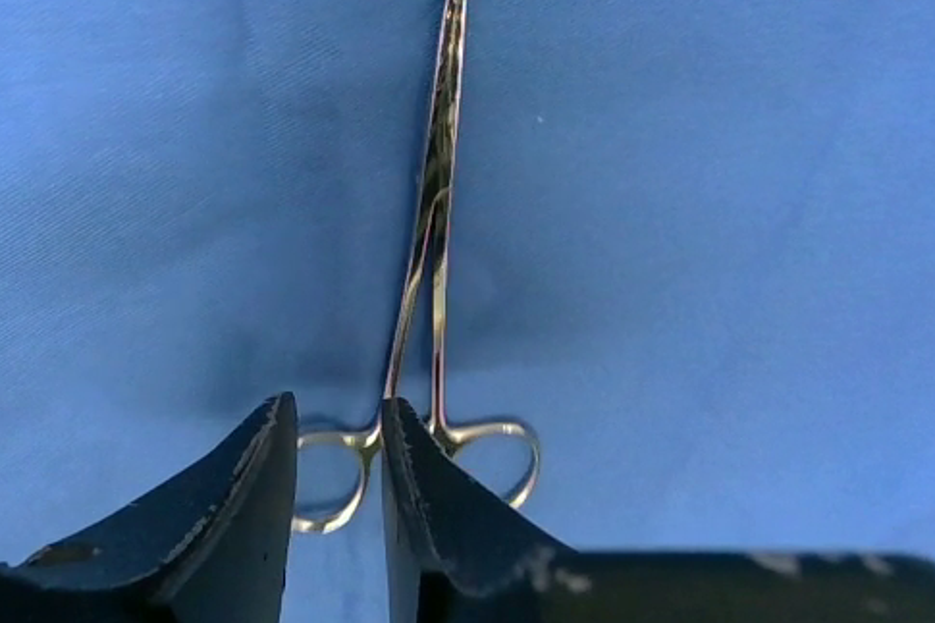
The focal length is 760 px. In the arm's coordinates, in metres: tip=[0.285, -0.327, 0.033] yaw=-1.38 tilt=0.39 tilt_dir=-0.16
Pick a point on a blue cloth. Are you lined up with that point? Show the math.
Blue cloth: pixel (89, 107)
Going straight down, the gripper lands at: (334, 370)
Offset right in the image ~ -0.040 m
Offset up in the image ~ 0.058 m
Image right, in the arm's axes = (cos(yaw), sin(yaw)) = (cos(-1.38), sin(-1.38)) = (0.190, -0.982)
Image up, in the arm's axes = (-sin(yaw), cos(yaw)) = (0.982, 0.190)
Move = offset right * image right + offset up * image up = -0.040 * (0.190, -0.982) + 0.058 * (0.982, 0.190) = (0.049, 0.050) m
Target = tip + move = (0.285, -0.327) + (0.049, 0.050) = (0.334, -0.277) m
Length of the move = sqrt(0.049**2 + 0.050**2) = 0.070 m
Lined up (within 0.02 m)? 0.070 >= 0.02, so no
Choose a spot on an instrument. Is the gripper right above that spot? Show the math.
Instrument: pixel (432, 228)
Going straight down, the gripper lands at: (334, 370)
Offset right in the image ~ 0.019 m
Offset up in the image ~ 0.032 m
Image right, in the arm's axes = (cos(yaw), sin(yaw)) = (cos(-1.38), sin(-1.38)) = (0.190, -0.982)
Image up, in the arm's axes = (-sin(yaw), cos(yaw)) = (0.982, 0.190)
Move = offset right * image right + offset up * image up = 0.019 * (0.190, -0.982) + 0.032 * (0.982, 0.190) = (0.035, -0.013) m
Target = tip + move = (0.285, -0.327) + (0.035, -0.013) = (0.320, -0.340) m
Length of the move = sqrt(0.035**2 + (-0.013)**2) = 0.037 m
Lined up (within 0.02 m)? 0.037 >= 0.02, so no
